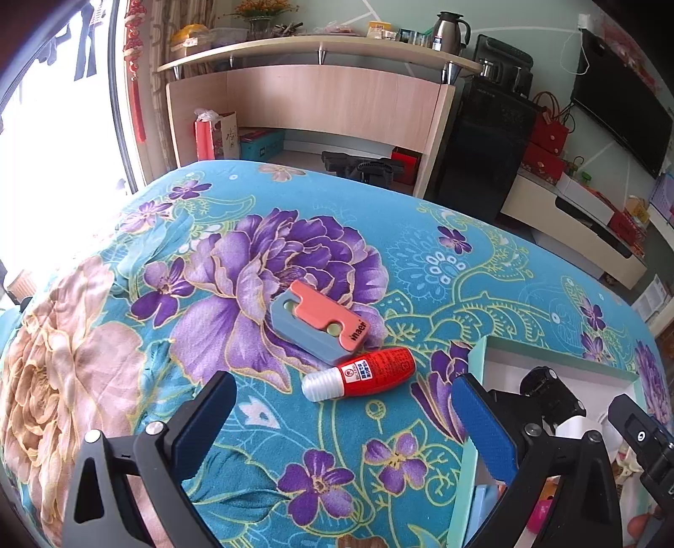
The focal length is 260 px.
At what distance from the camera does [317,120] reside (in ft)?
3.818

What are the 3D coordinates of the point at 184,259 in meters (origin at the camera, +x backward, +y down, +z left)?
(-0.220, -0.037, 0.156)

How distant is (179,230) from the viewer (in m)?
0.250

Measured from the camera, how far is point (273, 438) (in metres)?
0.139

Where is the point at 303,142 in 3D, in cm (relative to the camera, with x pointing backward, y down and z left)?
(-143.9, -99.8, 25.1)

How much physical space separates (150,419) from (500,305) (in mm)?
322

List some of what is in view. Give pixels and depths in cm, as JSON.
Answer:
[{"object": "orange-and-blue block", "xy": [321, 321], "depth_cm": 18.1}, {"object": "white cap", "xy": [322, 385], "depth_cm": 15.4}]

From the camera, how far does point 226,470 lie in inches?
4.73

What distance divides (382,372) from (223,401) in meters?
0.101

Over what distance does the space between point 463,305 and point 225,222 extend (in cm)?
26.7

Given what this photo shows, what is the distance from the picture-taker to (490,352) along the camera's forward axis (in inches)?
7.24

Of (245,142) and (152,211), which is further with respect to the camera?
(245,142)

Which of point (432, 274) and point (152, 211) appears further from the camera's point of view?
point (152, 211)

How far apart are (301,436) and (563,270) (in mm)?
408

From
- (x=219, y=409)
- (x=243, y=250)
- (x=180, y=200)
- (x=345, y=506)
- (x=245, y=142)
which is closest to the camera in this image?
(x=219, y=409)

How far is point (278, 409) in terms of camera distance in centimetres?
15.3

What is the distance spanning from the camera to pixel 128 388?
136 millimetres

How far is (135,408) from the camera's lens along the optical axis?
0.421 ft
